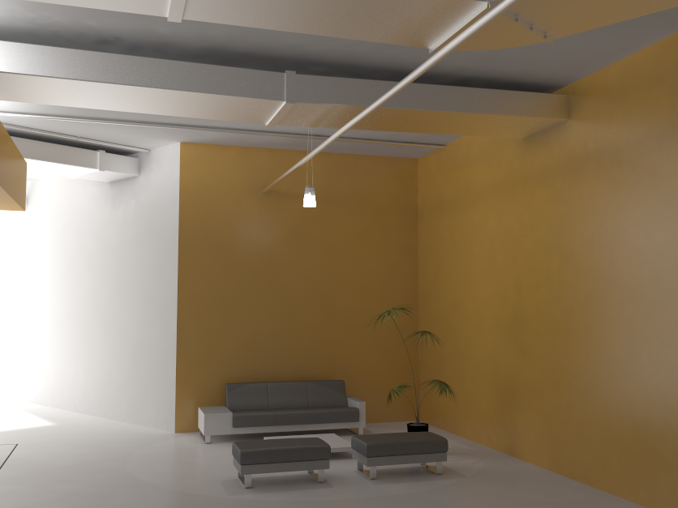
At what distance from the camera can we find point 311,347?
1170 centimetres

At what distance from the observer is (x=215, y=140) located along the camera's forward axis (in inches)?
441

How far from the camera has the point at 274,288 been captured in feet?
38.0

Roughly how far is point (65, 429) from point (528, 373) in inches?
281

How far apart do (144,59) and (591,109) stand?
475cm

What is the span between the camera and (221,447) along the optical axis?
9852mm

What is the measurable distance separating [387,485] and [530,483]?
5.21 feet

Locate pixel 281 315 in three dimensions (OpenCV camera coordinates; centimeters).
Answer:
(-92, 99, 1159)

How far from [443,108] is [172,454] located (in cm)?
557

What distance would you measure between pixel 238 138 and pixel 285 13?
19.0 ft

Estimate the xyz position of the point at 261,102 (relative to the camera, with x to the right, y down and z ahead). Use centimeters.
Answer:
(-79, -155, 735)

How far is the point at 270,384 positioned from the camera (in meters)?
11.1

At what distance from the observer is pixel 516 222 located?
9.34m

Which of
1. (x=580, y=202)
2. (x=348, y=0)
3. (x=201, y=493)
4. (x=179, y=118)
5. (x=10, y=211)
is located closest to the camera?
(x=348, y=0)

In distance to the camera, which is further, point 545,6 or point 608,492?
point 608,492

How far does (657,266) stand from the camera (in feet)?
22.5

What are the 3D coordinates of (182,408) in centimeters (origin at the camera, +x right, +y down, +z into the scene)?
(-240, 237, 1103)

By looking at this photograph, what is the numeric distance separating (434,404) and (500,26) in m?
7.36

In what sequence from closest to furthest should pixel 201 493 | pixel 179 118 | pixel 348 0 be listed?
pixel 348 0 → pixel 201 493 → pixel 179 118

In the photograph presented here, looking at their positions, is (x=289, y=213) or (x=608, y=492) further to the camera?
(x=289, y=213)

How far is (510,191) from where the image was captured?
9487 millimetres

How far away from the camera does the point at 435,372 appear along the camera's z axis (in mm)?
11569

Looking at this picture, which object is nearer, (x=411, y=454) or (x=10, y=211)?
(x=411, y=454)
